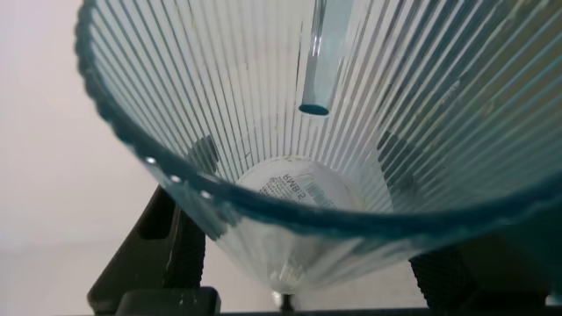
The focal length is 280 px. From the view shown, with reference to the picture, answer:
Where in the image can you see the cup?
(290, 132)

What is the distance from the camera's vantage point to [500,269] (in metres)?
0.068

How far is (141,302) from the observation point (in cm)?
6.1

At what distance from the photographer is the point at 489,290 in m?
0.064

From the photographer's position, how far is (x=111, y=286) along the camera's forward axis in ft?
0.214
